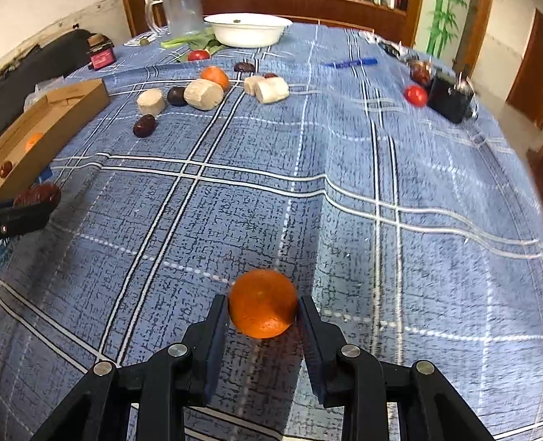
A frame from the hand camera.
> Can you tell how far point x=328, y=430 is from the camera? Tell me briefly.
3.5 inches.
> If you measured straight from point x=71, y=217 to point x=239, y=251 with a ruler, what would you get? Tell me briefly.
approx 6.0 inches
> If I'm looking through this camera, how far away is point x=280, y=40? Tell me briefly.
About 15.4 inches from the camera.
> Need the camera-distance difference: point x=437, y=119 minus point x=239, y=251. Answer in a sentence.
Point x=437, y=119 sits 4.0 inches further back.
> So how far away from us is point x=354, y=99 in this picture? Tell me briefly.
Looks like 10.1 inches.
